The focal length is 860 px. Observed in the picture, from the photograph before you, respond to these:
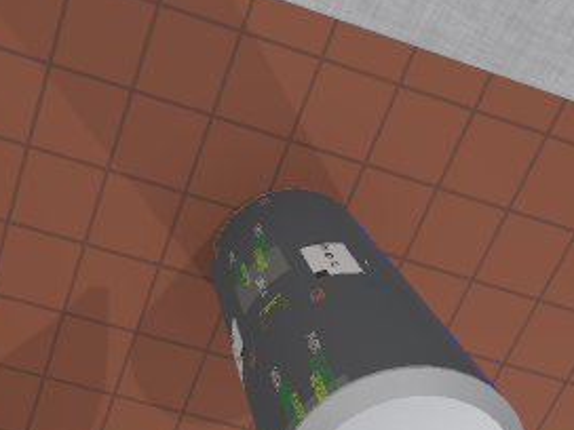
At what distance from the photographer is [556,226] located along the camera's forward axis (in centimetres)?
31.8

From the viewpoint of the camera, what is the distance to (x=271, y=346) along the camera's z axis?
0.206 metres

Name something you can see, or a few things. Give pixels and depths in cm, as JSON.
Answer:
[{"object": "can", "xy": [359, 372], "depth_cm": 17.5}]

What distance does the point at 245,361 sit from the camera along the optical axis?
21.9 centimetres

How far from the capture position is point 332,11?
280 mm

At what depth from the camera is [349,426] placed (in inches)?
6.70

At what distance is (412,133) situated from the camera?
0.976 ft
